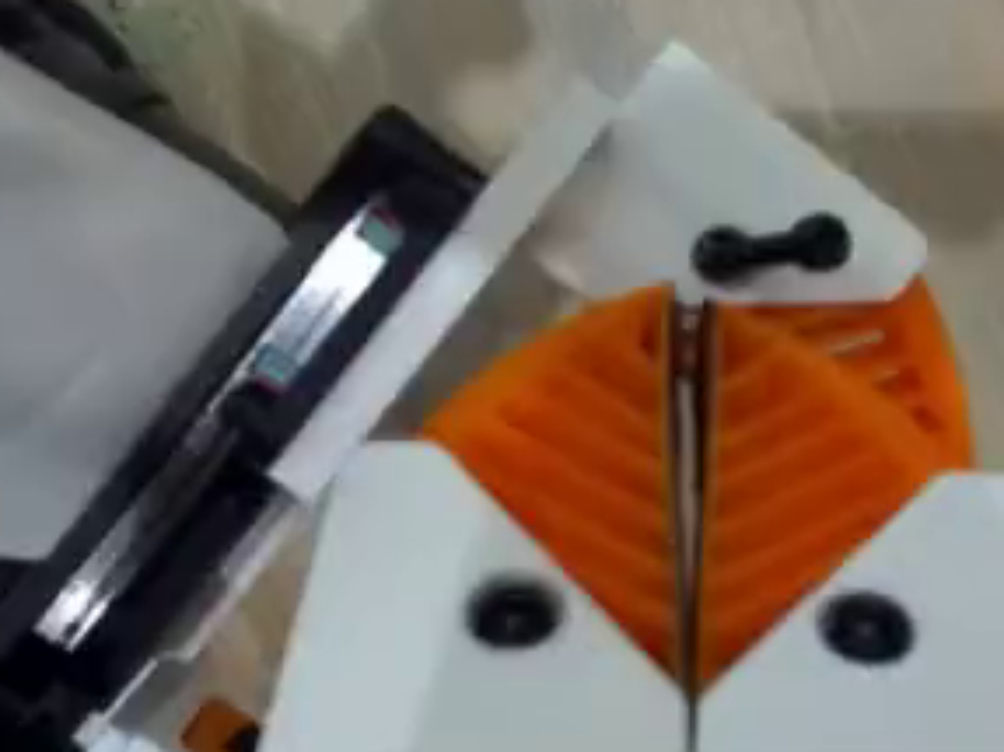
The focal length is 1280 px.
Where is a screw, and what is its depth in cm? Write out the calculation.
Pixel: (771, 250)
Endpoints: (693, 259), (852, 237)
Size in pixels = sqrt((852 - 693)^2 + (259 - 237)^2) = 161 px
Real size: about 2.3 cm
Distance = focal length * real size / size in pixels = 1280 * 2.3 / 161 = 18.3 cm
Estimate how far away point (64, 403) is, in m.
0.162
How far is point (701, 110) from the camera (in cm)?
18.6
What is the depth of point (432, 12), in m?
0.364
